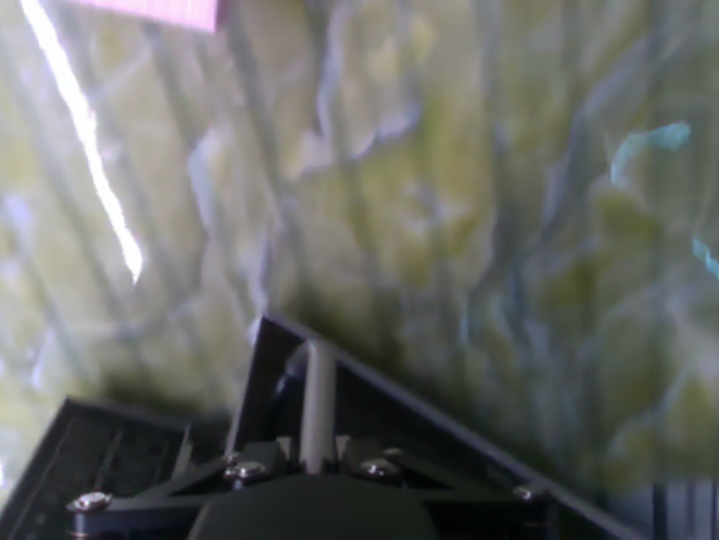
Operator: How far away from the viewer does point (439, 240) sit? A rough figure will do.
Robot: 15 in
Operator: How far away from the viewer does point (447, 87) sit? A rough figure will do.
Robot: 14 in
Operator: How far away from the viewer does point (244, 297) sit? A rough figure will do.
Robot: 16 in
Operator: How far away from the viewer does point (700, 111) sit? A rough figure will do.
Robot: 14 in
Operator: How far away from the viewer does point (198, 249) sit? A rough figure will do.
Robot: 15 in
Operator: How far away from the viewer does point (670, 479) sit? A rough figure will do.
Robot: 19 in
